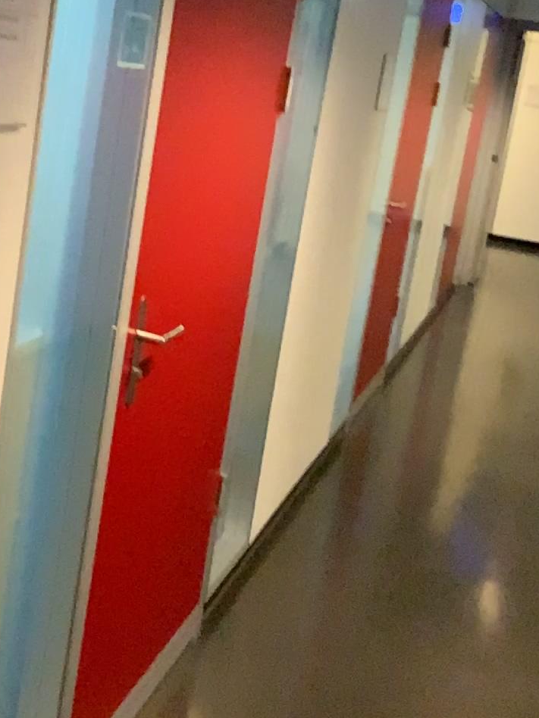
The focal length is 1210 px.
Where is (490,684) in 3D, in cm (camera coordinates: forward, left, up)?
(355, -62, -91)

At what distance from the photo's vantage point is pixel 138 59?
218cm

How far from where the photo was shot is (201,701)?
3.17m

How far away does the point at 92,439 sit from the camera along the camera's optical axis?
7.95 ft

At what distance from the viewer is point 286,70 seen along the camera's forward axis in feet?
11.1

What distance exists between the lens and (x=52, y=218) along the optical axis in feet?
7.27

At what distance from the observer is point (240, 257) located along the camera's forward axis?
3.14 metres

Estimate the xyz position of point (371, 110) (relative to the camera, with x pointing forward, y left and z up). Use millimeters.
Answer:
(4548, -387, 939)

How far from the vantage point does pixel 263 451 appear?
402 cm

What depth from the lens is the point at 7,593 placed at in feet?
7.66

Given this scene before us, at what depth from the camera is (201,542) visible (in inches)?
135

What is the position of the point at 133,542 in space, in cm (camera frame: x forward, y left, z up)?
(278, 31, -41)
